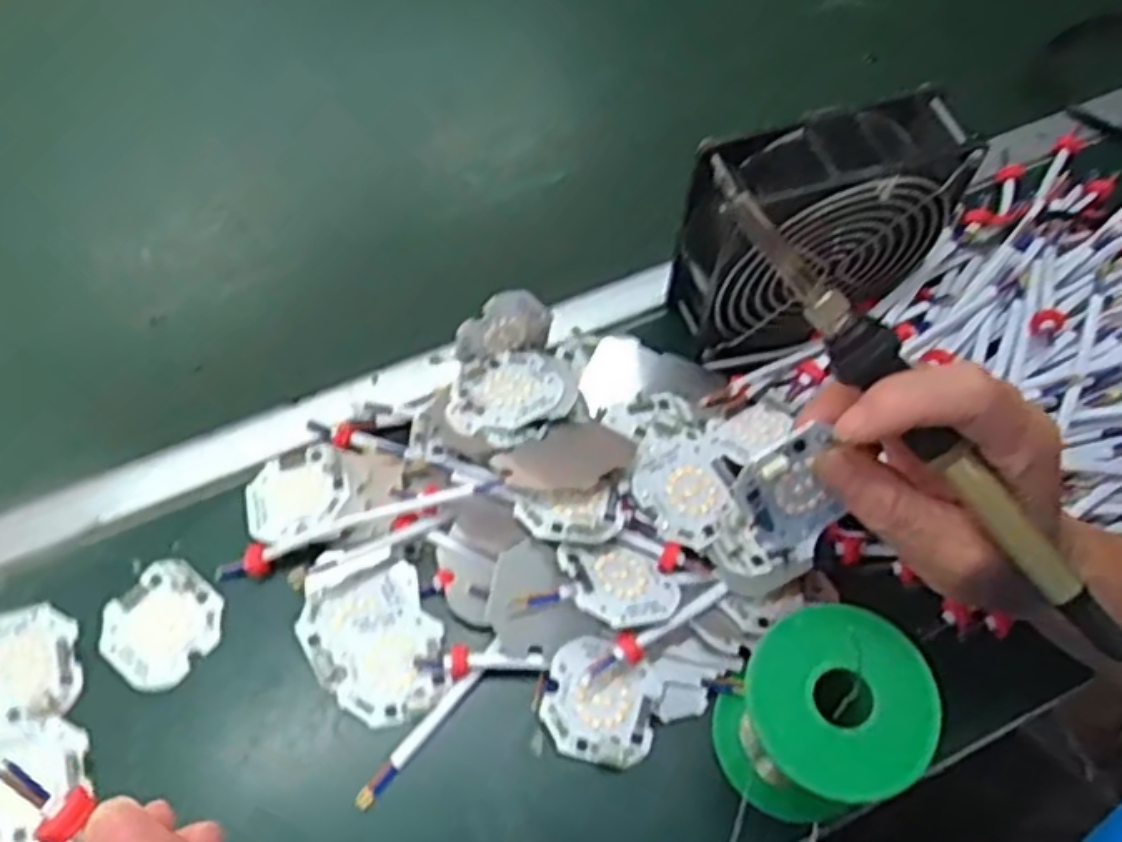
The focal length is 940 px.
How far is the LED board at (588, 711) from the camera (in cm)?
39.1
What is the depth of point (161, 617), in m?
0.41
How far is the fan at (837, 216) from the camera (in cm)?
43.4
